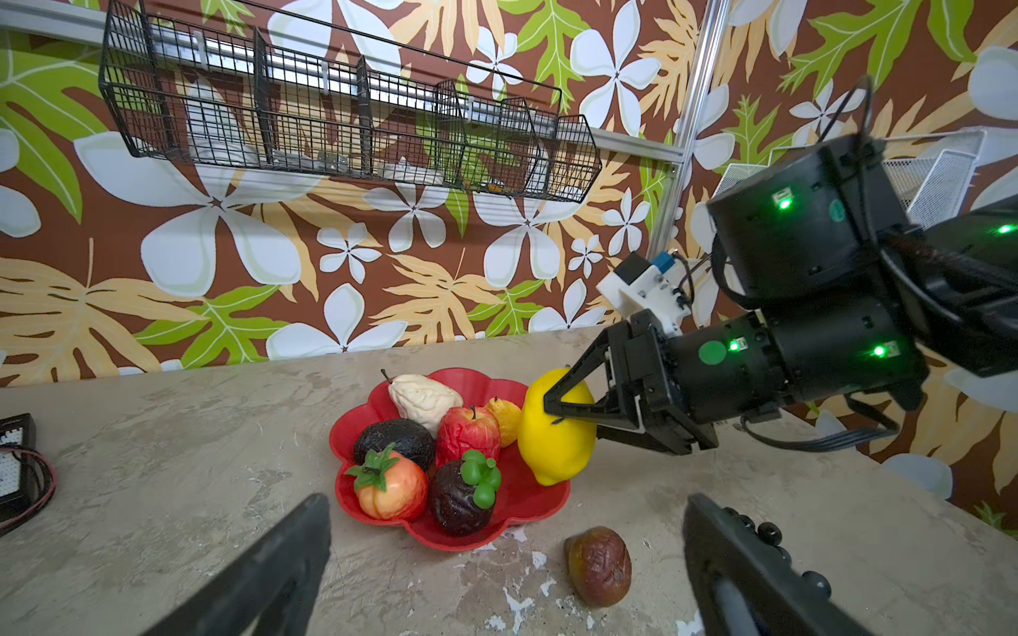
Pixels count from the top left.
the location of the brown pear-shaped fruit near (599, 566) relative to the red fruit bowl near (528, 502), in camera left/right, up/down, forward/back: 51 mm to the right, 12 mm down and 72 mm back
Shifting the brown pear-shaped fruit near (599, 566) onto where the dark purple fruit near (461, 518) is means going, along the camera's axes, 111 mm to the left, 23 mm up and 24 mm forward.
